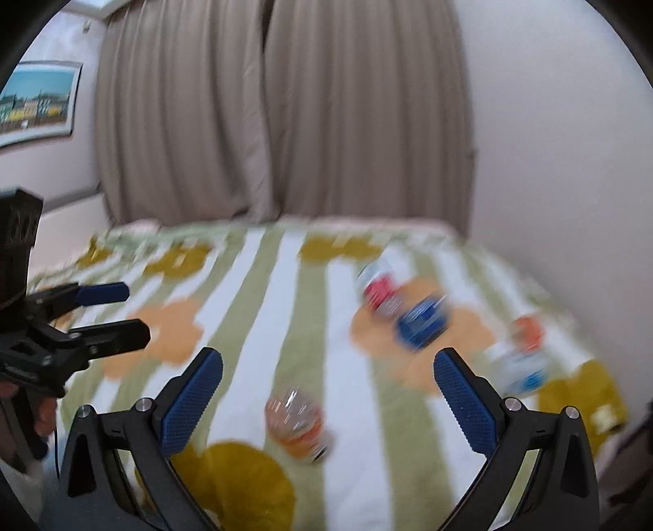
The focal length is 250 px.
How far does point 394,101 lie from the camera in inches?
36.44

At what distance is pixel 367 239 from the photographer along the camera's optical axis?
73.1 cm

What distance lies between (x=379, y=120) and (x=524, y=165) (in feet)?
2.20

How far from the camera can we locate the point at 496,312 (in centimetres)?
40.5

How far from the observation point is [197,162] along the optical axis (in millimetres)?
1024

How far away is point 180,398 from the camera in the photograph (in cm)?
7.1

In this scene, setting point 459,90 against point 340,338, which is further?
point 459,90

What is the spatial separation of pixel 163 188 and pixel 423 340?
4.775 feet

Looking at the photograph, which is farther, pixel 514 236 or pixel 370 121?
pixel 370 121

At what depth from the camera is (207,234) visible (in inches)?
35.03

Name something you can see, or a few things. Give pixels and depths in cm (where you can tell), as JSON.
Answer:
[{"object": "blue cup", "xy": [422, 322], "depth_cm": 37.1}, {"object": "striped flowered cloth", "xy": [261, 310], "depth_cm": 48.6}, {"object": "red cup", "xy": [379, 292], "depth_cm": 44.8}, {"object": "orange see-through cup", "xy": [295, 425]}]

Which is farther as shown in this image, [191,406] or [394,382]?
[394,382]

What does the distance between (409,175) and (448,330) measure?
941 millimetres

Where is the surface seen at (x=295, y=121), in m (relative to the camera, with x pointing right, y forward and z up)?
(-0.158, 1.031, 0.751)

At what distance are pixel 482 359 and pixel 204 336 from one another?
0.48m

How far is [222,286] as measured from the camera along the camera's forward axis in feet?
1.91

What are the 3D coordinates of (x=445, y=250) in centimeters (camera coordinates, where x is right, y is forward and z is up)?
(30.6, 60.8, 7.2)

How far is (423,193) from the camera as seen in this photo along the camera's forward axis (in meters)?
1.12
